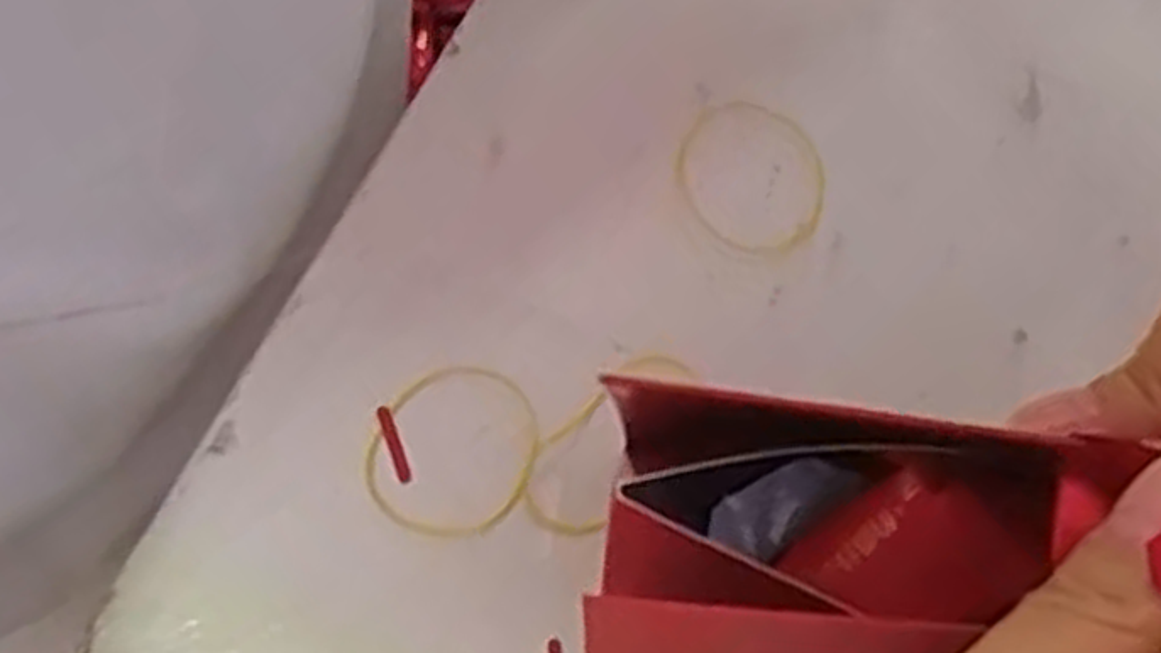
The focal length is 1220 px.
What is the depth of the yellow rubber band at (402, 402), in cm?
27.6
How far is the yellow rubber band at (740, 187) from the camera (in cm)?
30.4
